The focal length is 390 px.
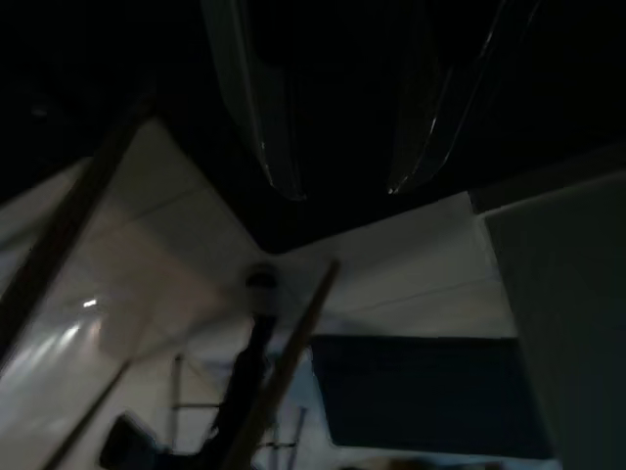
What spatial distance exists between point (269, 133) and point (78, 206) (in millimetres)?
619

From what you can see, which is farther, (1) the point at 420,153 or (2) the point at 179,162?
(2) the point at 179,162

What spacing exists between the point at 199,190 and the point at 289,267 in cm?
31.9

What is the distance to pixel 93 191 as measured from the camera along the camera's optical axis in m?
0.619

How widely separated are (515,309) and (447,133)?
69.5 centimetres

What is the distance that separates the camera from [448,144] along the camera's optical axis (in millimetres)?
79

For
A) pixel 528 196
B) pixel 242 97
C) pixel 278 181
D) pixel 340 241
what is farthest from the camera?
pixel 340 241

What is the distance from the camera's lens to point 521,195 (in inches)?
32.77

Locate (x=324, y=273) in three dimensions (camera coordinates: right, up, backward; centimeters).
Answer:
(3.4, -9.5, -108.0)

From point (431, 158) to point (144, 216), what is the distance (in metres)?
1.047

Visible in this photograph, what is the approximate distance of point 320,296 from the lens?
0.971 meters

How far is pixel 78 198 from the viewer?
593mm

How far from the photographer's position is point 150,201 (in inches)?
38.70

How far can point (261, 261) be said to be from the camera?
1.077 meters

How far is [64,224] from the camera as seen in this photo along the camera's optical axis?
0.560 meters

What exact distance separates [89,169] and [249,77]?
673 mm

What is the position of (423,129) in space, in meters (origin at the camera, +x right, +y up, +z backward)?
(0.023, 0.023, -0.080)

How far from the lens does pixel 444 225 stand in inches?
36.29

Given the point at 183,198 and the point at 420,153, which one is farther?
the point at 183,198

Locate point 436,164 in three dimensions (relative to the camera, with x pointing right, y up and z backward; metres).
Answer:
(0.027, 0.016, -0.085)

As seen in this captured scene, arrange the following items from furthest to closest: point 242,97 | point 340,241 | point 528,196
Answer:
point 340,241 → point 528,196 → point 242,97

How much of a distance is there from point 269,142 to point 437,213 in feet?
2.891

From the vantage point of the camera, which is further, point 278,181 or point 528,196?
point 528,196
